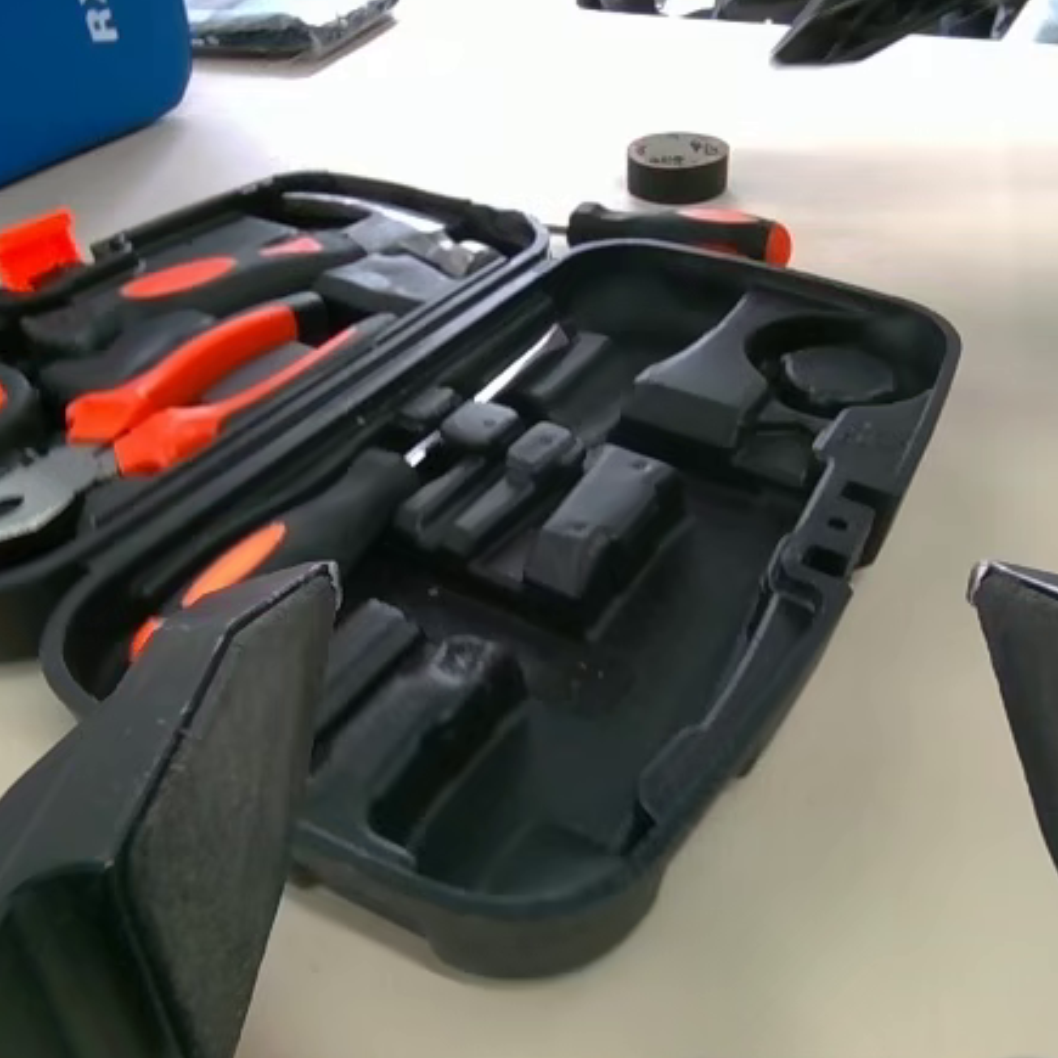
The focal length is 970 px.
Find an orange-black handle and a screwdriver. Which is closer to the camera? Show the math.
Orange-black handle: pixel (718, 229), depth ≈ 36.0 cm
Screwdriver: pixel (334, 526), depth ≈ 22.4 cm
Comparison: 22.4 < 36.0
Closer: screwdriver
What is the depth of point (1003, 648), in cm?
9.6
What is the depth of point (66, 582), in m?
0.208
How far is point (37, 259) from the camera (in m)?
0.320
